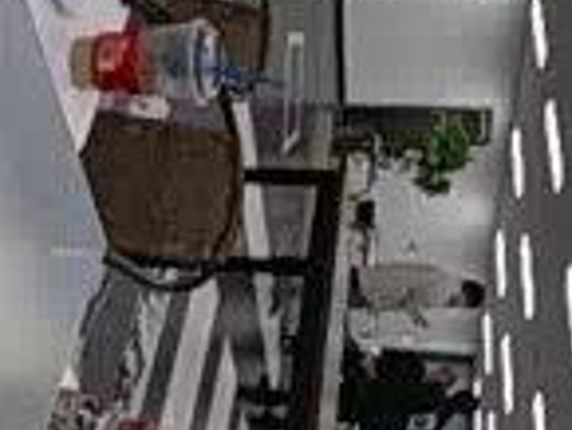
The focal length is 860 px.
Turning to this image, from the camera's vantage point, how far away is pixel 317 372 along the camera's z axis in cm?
154.3

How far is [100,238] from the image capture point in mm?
529

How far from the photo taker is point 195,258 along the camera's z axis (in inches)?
65.85

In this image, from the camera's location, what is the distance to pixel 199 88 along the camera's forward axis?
0.951 m

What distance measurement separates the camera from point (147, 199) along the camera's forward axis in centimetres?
164.9

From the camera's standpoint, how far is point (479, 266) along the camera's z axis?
9904 millimetres

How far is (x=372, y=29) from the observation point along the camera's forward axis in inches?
404.40
